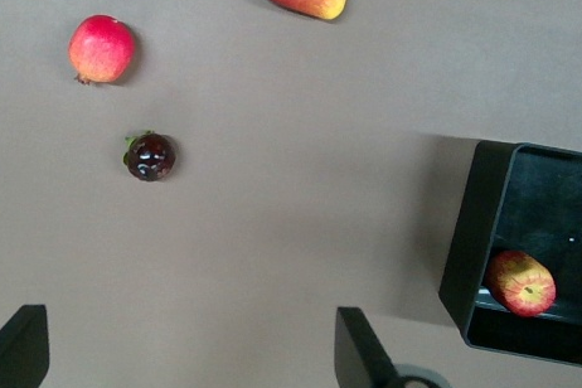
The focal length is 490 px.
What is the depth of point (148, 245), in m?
0.661
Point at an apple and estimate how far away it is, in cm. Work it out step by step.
Pixel: (520, 284)
Edges: (503, 305), (539, 262)
Size in pixels = sqrt((539 - 503)^2 + (305 - 262)^2) = 56 px
Real size ≈ 6.9 cm
Distance from the camera = focal length * real size / size in pixels = 490 * 6.9 / 56 = 60.4 cm
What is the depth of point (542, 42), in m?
0.598
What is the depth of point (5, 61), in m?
0.633
